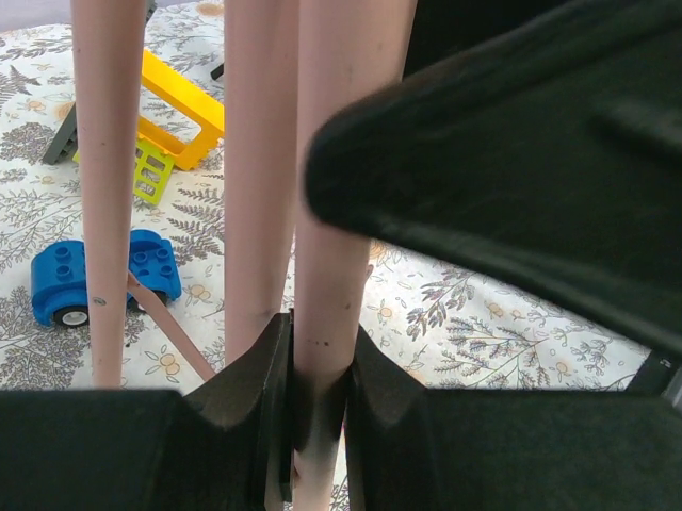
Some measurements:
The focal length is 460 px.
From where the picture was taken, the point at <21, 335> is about 12 in away.
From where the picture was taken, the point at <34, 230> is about 14 in away.
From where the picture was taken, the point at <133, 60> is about 4 in away.
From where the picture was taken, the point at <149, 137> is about 16 in away.
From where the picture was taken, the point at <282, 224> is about 4 in away.
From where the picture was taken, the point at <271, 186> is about 4 in away.
